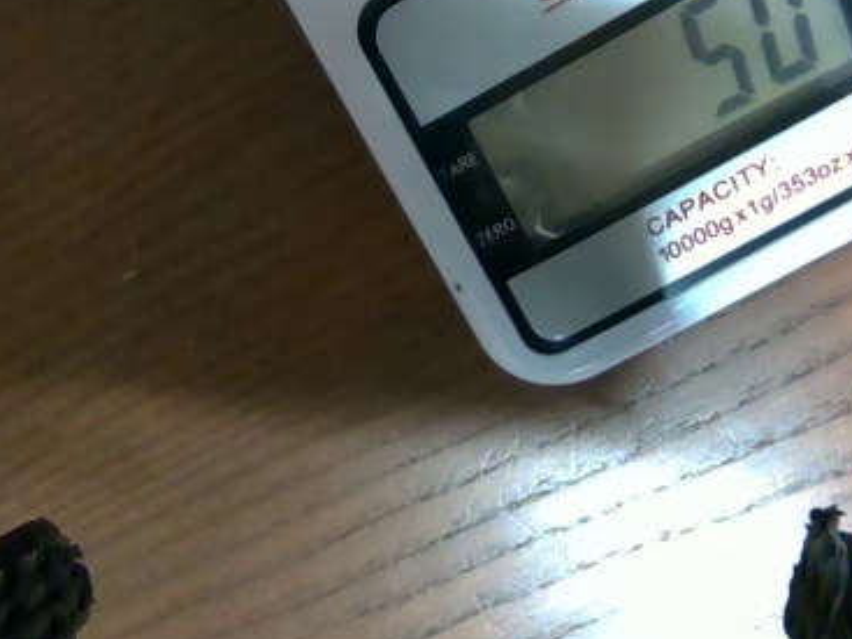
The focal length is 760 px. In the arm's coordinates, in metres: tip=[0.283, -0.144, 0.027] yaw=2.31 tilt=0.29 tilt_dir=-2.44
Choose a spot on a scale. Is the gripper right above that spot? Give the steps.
Scale: at (667, 80)
Spot straight below the gripper: (432, 465)
Gap right in the image ≈ 0.031 m
Gap up in the image ≈ 0.064 m
Image right, in the arm's axes = (cos(yaw), sin(yaw)) = (cos(2.31), sin(2.31)) = (-0.674, 0.739)
Image up, in the arm's axes = (-sin(yaw), cos(yaw)) = (-0.739, -0.674)
Move = gap right × image right + gap up × image up = 0.031 × (-0.674, 0.739) + 0.064 × (-0.739, -0.674) = (-0.068, -0.020) m
Goal = tip + move = (0.283, -0.144) + (-0.068, -0.020) = (0.215, -0.164) m
Distance to move = √((-0.068)² + (-0.020)²) = 0.071 m
Lined up (within 0.02 m)? 0.071 ≥ 0.02, so no
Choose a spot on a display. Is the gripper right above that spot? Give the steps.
Display: at (751, 45)
Spot straight below the gripper: (432, 465)
Gap right in the image ≈ 0.042 m
Gap up in the image ≈ 0.068 m
Image right, in the arm's axes = (cos(yaw), sin(yaw)) = (cos(2.31), sin(2.31)) = (-0.674, 0.739)
Image up, in the arm's axes = (-sin(yaw), cos(yaw)) = (-0.739, -0.674)
Move = gap right × image right + gap up × image up = 0.042 × (-0.674, 0.739) + 0.068 × (-0.739, -0.674) = (-0.079, -0.015) m
Goal = tip + move = (0.283, -0.144) + (-0.079, -0.015) = (0.204, -0.159) m
Distance to move = √((-0.079)² + (-0.015)²) = 0.080 m
Lined up (within 0.02 m)? 0.080 ≥ 0.02, so no
